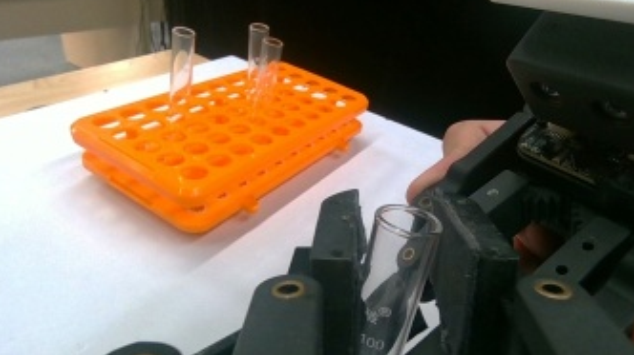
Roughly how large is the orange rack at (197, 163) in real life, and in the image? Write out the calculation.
Actual size ≈ 23.5 cm
Opposite edges: (112, 183), (365, 109)
Size in pixels = √((365 − 112)² + (183 − 109)²) = 264 px
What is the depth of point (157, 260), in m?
0.273
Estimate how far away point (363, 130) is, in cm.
47.7
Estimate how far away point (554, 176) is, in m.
0.125
